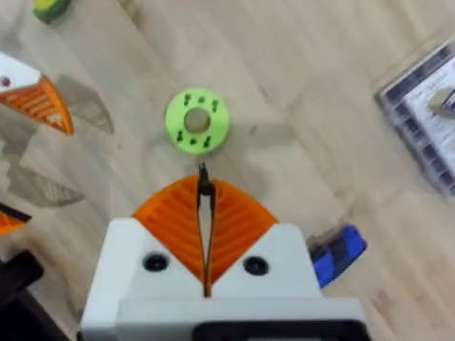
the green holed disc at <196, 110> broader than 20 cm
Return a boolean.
False
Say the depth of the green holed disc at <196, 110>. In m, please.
0.492
